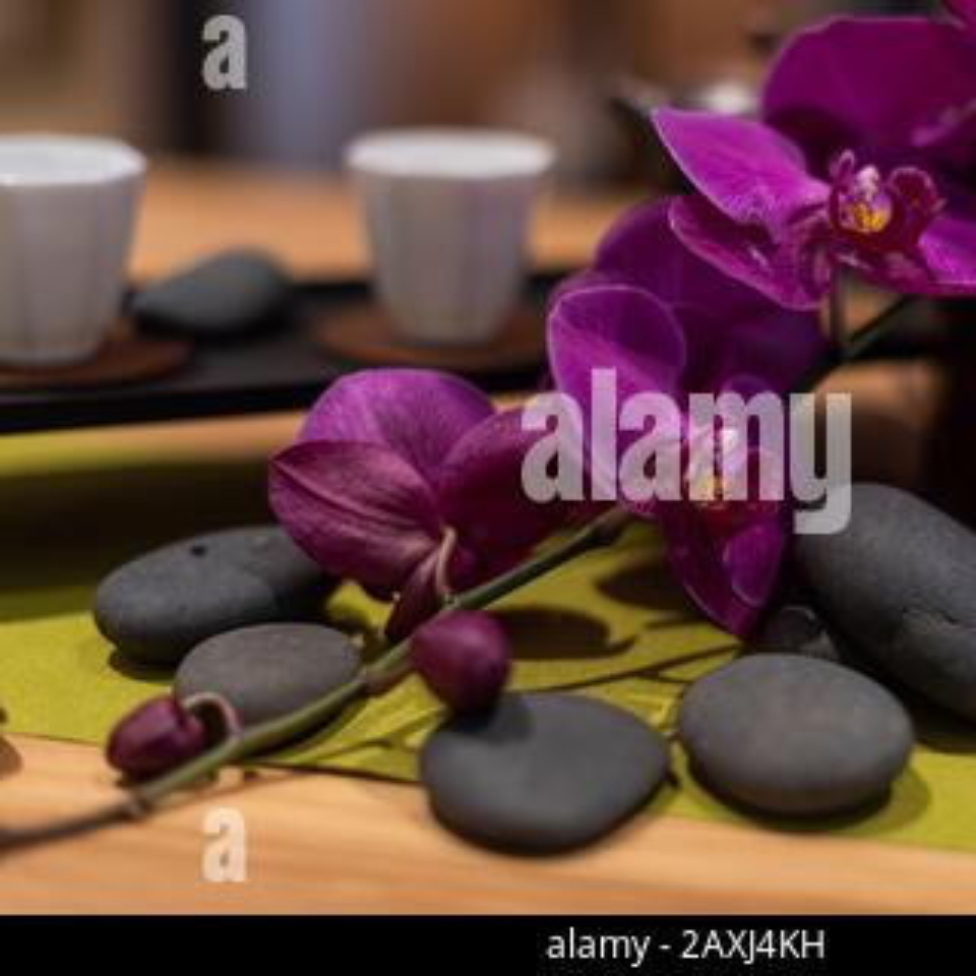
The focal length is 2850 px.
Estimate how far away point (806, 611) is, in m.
0.735
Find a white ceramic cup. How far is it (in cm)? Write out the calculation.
Position in the image: (449, 227)
Edges: (449, 129), (449, 343)
Apparent span = 343 - 129 = 214 px
Real span ≈ 6.5 cm
Distance = focal length * real span / apparent span = 2850 * 6.5 / 214 = 86.6 cm
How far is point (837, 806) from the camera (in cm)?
66.6
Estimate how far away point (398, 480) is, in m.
0.719
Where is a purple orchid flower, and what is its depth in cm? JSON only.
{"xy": [849, 172], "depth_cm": 72.9}
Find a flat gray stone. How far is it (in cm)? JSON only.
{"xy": [947, 614], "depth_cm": 70.4}
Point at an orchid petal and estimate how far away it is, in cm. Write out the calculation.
Position in the image: (706, 306)
Edges: (608, 236), (806, 373)
Apparent span = sqrt((806 - 608)^2 + (373 - 236)^2) = 241 px
Real span ≈ 6.4 cm
Distance = focal length * real span / apparent span = 2850 * 6.4 / 241 = 75.7 cm
